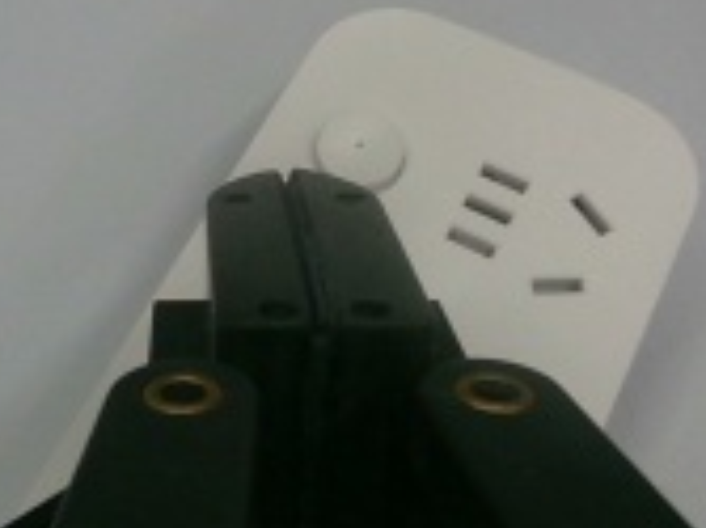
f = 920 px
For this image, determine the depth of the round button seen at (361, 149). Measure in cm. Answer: 15.5
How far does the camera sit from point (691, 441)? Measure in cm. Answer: 17.3
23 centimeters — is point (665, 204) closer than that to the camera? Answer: yes
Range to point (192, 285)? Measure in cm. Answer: 13.9
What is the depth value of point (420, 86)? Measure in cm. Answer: 16.2
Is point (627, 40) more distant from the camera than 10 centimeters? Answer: yes
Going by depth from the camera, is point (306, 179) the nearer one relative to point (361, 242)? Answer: no
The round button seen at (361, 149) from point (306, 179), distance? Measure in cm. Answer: 3.7
